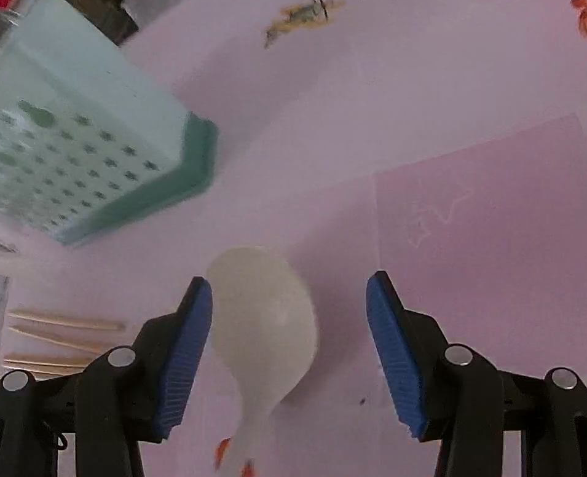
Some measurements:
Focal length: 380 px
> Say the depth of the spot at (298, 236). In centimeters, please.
16.3
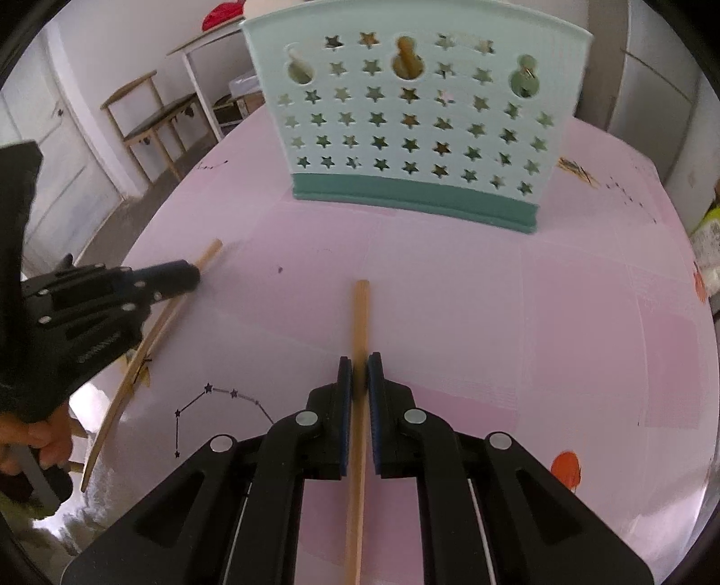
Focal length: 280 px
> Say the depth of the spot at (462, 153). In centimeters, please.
13.7
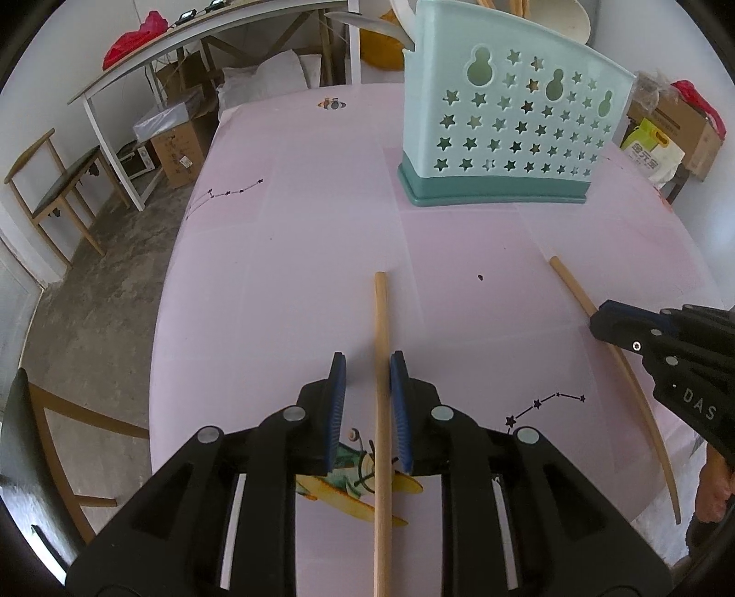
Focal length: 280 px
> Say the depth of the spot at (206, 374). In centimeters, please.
12.8
